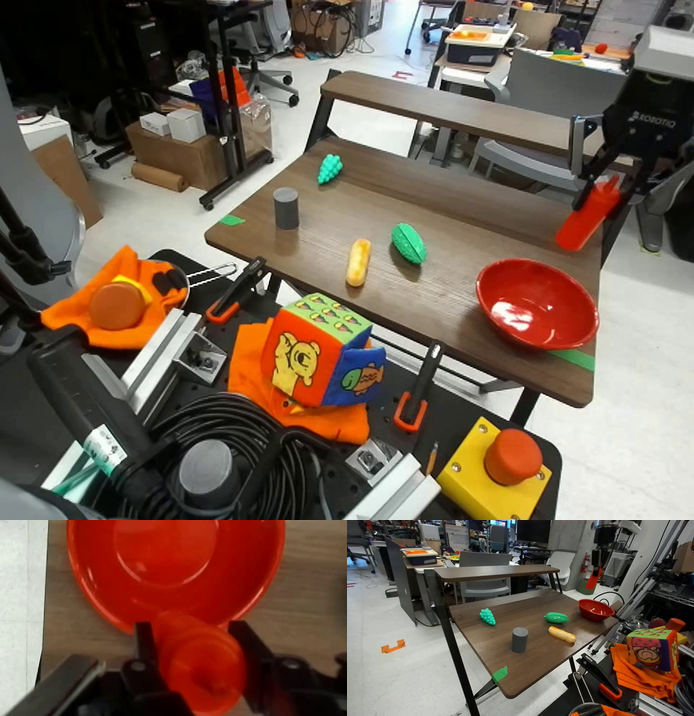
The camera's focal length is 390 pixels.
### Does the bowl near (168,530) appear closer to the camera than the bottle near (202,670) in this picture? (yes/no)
no

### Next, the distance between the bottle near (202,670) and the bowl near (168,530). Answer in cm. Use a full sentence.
Going straight from the bottle near (202,670) to the bowl near (168,530) covers 22.6 cm.

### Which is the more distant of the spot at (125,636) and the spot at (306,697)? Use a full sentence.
Between the spot at (125,636) and the spot at (306,697), the object deeper in the scene is the spot at (125,636).

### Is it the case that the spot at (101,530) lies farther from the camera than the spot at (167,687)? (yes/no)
yes

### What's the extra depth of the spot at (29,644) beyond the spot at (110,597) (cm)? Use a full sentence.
The spot at (29,644) sits deeper in the scene than the spot at (110,597), by 70.2 cm.

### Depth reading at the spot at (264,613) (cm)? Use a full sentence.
The distance from the camera to the spot at (264,613) is 36.6 cm.

